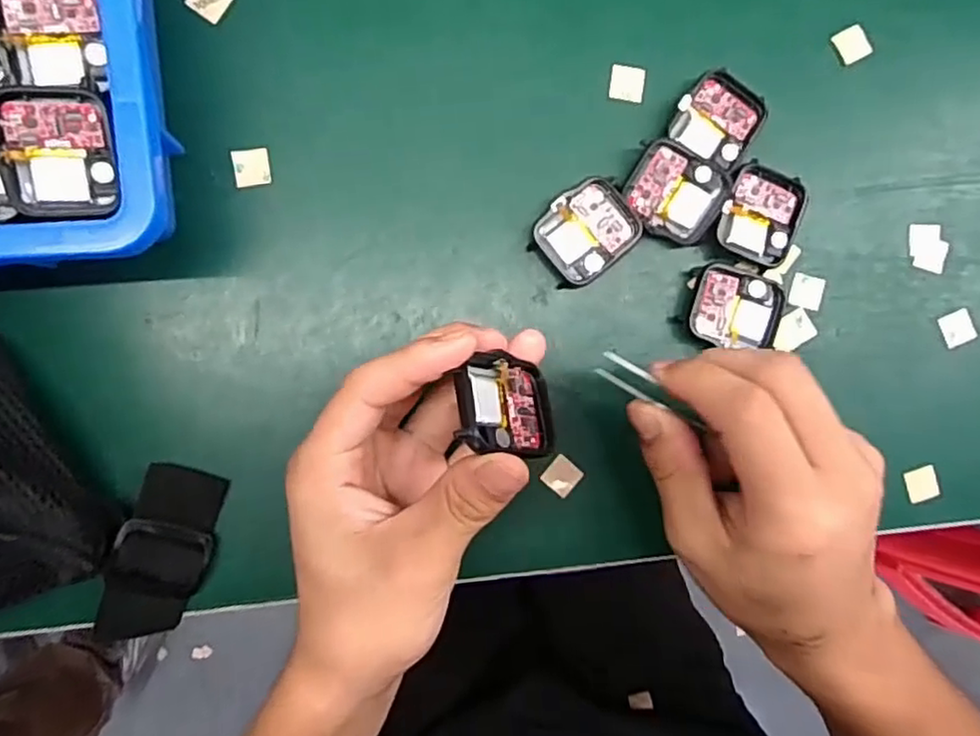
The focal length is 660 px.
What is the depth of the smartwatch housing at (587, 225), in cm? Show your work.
Edges: (548, 260), (623, 199)
Real span ~ 4.5 cm
Span in pixels = sqrt((623 - 548)**2 + (260 - 199)**2) = 97 px
Distance = focal length * real span / span in pixels = 660 * 4.5 / 97 = 30.6 cm
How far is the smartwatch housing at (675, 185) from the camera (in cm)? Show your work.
Edges: (632, 171), (717, 216)
Real span ~ 4.4 cm
Span in pixels = sqrt((717 - 632)**2 + (216 - 171)**2) = 96 px
Distance = focal length * real span / span in pixels = 660 * 4.4 / 96 = 30.3 cm
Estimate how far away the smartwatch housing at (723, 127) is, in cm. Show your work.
Edges: (739, 80), (695, 153)
Real span ~ 4.0 cm
Span in pixels = sqrt((739 - 695)**2 + (153 - 80)**2) = 85 px
Distance = focal length * real span / span in pixels = 660 * 4.0 / 85 = 31.1 cm
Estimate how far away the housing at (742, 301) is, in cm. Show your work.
Edges: (690, 307), (784, 307)
Real span ~ 4.4 cm
Span in pixels = 784 - 690 = 94 px
Distance = focal length * real span / span in pixels = 660 * 4.4 / 94 = 30.9 cm
